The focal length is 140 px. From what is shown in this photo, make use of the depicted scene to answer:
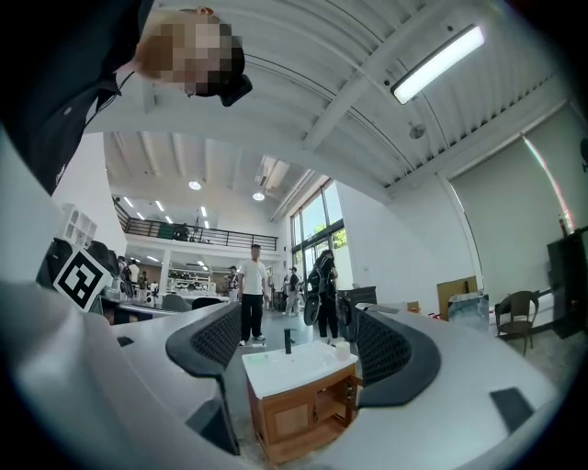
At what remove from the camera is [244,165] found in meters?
5.042

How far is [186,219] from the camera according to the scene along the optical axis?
18.758ft

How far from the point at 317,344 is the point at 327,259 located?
1.358 meters

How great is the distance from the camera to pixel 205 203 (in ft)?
19.283

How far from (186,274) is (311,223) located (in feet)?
19.908

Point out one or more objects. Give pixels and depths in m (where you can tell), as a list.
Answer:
- cup (344, 349): 0.653 m
- sink cabinet (299, 397)

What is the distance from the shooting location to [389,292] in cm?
216.1

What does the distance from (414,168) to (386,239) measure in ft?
4.622

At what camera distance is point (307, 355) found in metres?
0.754

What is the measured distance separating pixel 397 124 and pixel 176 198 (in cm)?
795.7

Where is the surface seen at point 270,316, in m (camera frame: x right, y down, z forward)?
(-0.796, 2.650, 4.204)

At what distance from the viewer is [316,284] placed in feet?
6.722

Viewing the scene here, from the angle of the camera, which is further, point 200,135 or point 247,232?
point 247,232

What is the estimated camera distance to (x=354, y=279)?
2914 millimetres

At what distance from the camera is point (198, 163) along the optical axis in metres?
4.900

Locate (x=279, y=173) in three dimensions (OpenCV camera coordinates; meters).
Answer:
(-0.565, -2.400, 5.009)

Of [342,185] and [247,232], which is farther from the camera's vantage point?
[247,232]

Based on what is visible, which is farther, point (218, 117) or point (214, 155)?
point (214, 155)
